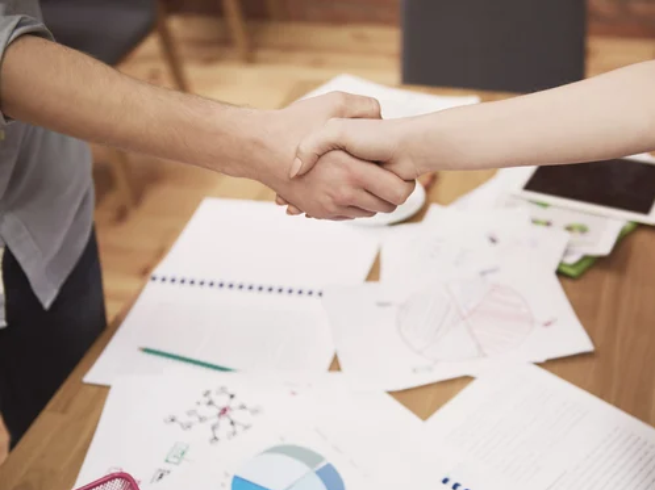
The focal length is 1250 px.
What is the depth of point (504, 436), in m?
1.469
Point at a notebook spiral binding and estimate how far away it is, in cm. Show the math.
Pixel: (237, 285)
Edge pixels: (151, 277), (322, 293)
Size in pixels = √((322 − 151)² + (293 − 277)²) = 172 px
True size ≈ 23.2 cm
Distance = focal length × true size ÷ size in pixels = 1250 × 23.2 ÷ 172 = 168.6 cm
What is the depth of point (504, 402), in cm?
150.6
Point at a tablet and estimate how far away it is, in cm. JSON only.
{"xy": [608, 187], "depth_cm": 178.8}
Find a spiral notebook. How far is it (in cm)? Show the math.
Pixel: (240, 293)
Edge pixels: (84, 377), (376, 238)
Size in pixels = √((376 − 84)² + (377 − 238)²) = 323 px
True size ≈ 43.4 cm
Distance = focal length × true size ÷ size in pixels = 1250 × 43.4 ÷ 323 = 168.0 cm
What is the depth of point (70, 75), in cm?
147.6
